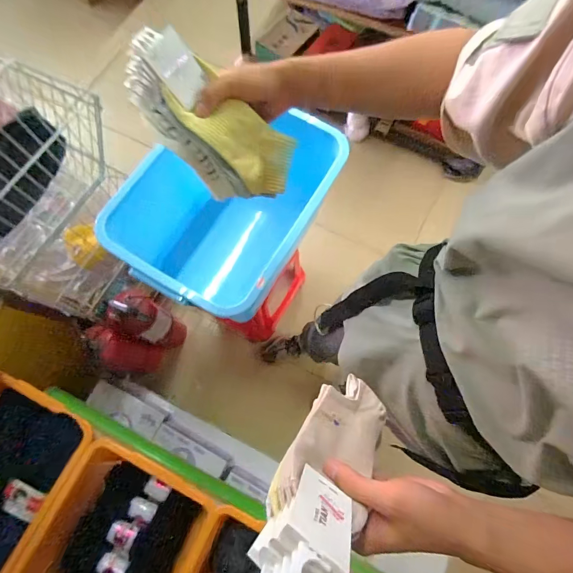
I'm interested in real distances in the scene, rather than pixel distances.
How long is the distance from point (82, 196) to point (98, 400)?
0.599m

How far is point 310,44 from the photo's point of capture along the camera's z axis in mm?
1385

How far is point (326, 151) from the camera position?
1.141m

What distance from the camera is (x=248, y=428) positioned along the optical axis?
5.646 feet

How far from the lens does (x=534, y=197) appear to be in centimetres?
22.9

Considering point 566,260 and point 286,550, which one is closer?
point 566,260

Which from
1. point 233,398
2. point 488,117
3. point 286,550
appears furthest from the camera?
point 233,398

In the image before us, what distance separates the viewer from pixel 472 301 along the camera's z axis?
1.014ft

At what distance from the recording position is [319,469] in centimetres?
28.5

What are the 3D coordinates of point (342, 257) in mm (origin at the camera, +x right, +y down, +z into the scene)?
(258, -133, 1539)

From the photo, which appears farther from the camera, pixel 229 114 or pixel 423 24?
pixel 423 24

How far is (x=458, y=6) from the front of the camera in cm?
100.6

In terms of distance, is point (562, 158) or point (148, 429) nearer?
point (562, 158)

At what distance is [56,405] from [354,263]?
4.001 ft

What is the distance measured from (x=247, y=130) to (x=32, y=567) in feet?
2.691

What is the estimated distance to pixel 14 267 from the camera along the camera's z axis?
2.328 feet

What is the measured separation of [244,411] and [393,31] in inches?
68.07

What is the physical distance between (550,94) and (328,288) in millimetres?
1340

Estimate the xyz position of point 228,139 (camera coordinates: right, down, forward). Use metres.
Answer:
(-0.072, -0.180, 0.410)

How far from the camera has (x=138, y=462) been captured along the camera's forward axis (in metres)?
0.672

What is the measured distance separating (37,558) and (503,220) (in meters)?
0.891

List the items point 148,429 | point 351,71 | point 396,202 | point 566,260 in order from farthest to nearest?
point 396,202
point 148,429
point 351,71
point 566,260

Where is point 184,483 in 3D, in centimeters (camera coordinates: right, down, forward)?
(-20.7, 40.1, 68.0)
